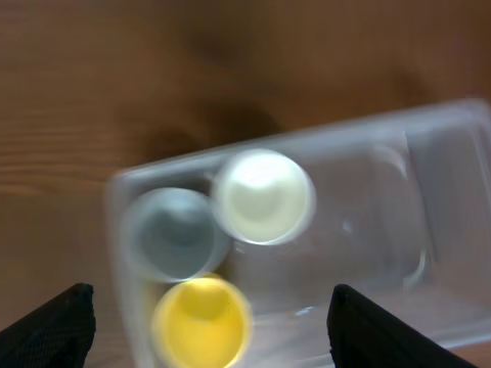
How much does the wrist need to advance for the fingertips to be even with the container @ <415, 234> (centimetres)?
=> 23.7 cm
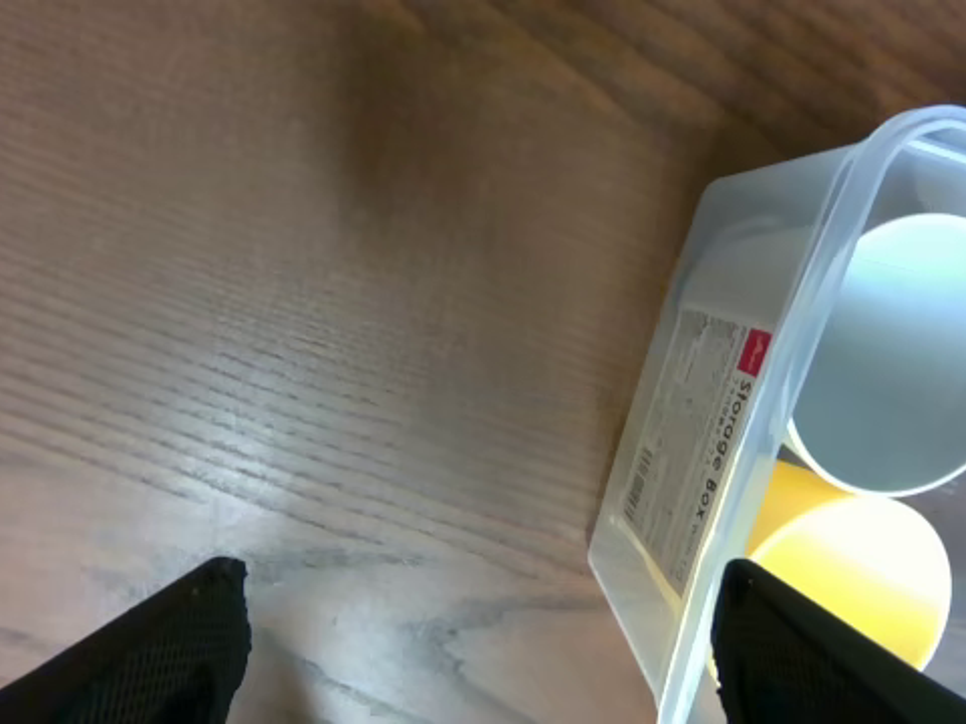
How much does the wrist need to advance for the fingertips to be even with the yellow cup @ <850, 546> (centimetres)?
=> 8.0 cm
